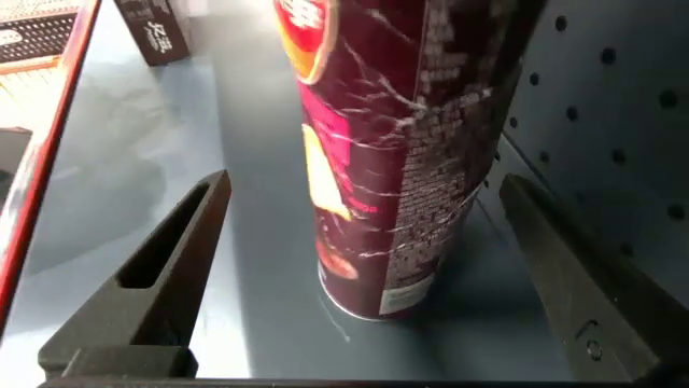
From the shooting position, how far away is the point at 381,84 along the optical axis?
7.6 cm

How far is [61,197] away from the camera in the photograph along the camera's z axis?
0.855ft

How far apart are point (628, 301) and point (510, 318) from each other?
139mm

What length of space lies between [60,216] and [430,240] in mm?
264

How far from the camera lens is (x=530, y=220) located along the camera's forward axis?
0.337ft

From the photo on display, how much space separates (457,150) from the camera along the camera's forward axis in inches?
3.65

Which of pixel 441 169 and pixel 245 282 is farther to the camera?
pixel 245 282

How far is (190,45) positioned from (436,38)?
36.8 cm

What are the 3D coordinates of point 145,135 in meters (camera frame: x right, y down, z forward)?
(-0.166, -0.048, 0.295)

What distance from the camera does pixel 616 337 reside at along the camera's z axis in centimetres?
7.0

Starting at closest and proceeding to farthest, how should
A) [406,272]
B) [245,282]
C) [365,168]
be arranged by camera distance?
1. [365,168]
2. [406,272]
3. [245,282]

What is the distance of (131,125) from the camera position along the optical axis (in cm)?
30.4

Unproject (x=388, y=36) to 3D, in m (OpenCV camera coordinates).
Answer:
(0.009, -0.030, 0.066)

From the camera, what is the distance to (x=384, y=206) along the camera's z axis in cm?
10.7

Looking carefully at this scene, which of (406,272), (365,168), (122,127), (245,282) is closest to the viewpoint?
(365,168)

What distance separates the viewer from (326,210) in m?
0.124

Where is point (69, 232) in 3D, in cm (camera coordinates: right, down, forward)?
(-18.9, 2.7, 24.2)

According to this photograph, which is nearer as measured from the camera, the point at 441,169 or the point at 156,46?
the point at 441,169

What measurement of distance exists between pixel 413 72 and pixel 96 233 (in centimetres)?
25.5

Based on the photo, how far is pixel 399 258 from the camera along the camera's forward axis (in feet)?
0.433

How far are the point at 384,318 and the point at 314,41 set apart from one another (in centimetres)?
15.1

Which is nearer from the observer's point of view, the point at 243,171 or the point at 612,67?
the point at 612,67

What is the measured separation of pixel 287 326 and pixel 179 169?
0.149 metres
